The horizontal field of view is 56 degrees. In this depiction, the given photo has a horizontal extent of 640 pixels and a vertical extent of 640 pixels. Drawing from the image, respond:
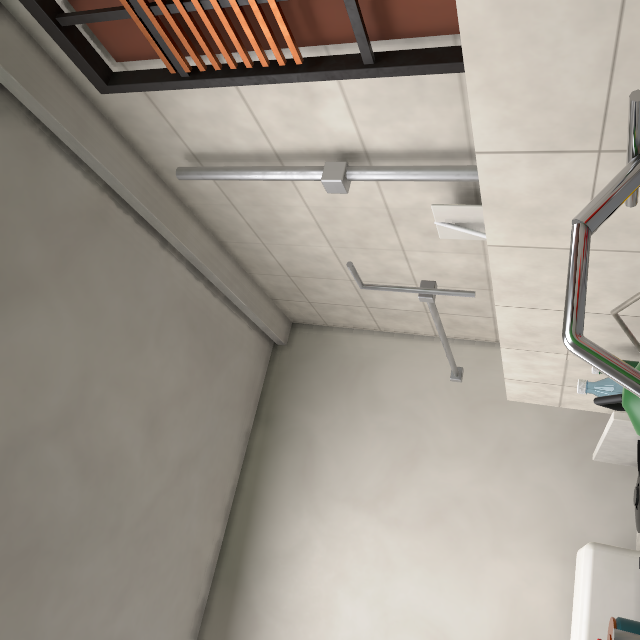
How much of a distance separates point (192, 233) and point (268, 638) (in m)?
1.881

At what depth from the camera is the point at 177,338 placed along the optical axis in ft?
8.267

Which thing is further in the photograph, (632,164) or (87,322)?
(87,322)

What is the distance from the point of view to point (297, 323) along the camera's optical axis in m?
3.391

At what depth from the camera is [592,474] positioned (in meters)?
2.640

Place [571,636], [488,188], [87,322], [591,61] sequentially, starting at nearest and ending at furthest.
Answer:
[591,61] < [488,188] < [87,322] < [571,636]

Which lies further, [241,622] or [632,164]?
[241,622]

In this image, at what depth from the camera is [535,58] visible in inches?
29.85

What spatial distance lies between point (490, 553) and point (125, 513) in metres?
1.557

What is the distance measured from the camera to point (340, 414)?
3.105m

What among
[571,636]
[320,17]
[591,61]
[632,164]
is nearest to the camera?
[632,164]

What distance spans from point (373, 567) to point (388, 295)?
4.107ft

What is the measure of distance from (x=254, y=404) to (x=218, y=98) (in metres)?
1.878

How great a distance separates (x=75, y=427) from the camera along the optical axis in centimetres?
201.9

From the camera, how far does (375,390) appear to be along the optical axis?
121.91 inches

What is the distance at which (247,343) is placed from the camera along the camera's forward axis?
10.168 feet

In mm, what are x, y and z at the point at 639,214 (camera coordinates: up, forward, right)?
(177, 1010, 536)

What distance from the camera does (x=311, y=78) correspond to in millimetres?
1406

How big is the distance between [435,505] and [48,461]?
1699 mm

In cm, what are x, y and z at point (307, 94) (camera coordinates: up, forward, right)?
(60.0, 160.2, -3.3)

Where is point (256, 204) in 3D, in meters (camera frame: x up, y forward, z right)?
(0.426, 2.222, -0.234)

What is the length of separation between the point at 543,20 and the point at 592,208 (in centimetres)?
23.0
